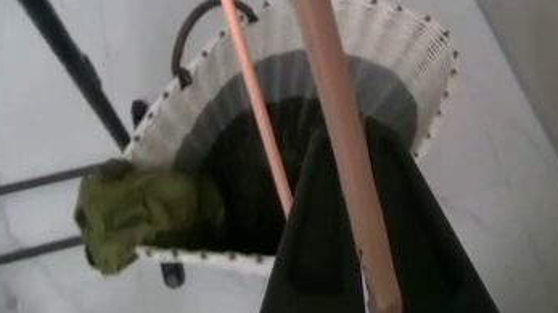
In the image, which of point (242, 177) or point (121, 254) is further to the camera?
point (242, 177)

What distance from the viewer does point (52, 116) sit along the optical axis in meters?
1.180

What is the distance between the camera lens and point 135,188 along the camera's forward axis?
24.11 inches

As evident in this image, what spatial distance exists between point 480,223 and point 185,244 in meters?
0.704

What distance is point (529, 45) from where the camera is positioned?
46.54 inches

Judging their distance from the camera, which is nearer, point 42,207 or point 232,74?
point 232,74

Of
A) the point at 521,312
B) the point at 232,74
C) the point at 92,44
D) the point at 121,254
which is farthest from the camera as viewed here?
the point at 92,44

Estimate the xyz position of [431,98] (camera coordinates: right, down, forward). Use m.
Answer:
(0.238, -0.090, 0.794)

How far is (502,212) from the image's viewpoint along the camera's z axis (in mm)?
1126

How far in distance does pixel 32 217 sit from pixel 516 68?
1150 millimetres

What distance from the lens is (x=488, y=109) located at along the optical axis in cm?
120.7

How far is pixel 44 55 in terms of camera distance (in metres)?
1.224

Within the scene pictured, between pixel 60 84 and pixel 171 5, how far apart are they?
0.321m

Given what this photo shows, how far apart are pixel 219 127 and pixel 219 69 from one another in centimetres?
17.3

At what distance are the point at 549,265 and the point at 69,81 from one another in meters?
1.143

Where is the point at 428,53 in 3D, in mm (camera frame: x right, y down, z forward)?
(234, -161, 799)

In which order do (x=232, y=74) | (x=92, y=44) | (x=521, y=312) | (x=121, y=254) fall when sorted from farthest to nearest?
(x=92, y=44) → (x=521, y=312) → (x=232, y=74) → (x=121, y=254)

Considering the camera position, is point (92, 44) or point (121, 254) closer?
point (121, 254)

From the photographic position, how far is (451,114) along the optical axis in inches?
47.35

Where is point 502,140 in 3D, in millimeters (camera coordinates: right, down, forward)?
(521, -37, 1180)

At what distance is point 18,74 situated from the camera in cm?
120.8

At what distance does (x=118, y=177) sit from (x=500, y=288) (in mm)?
839

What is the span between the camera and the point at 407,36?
0.801m
